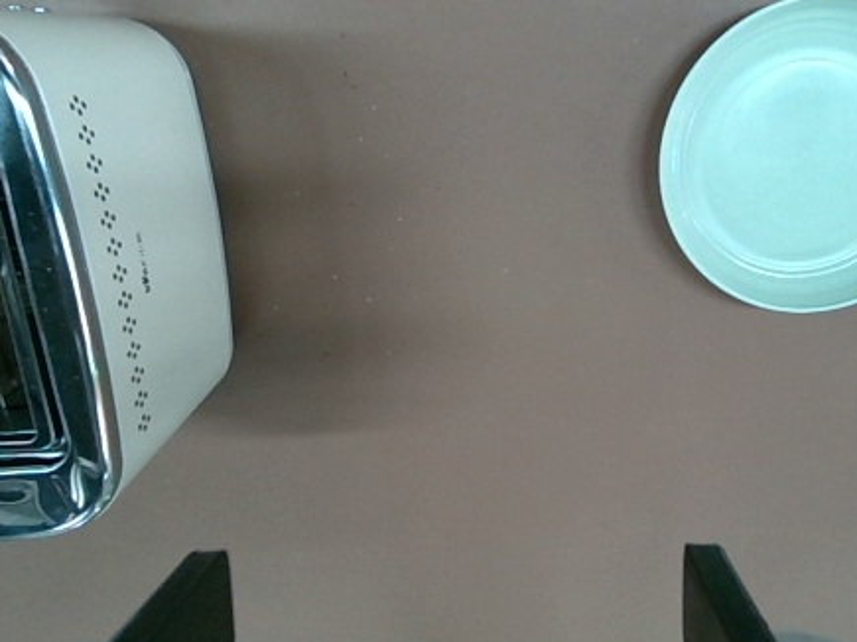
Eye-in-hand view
In the camera picture, the jaws need to travel toward the toaster seen at (132,249) by going up.
With respect to the gripper tips, the lateral displacement of the toaster seen at (132,249) is 176 mm left.
Relative to the camera, the toaster seen at (132,249) sits at a depth of 374 mm.
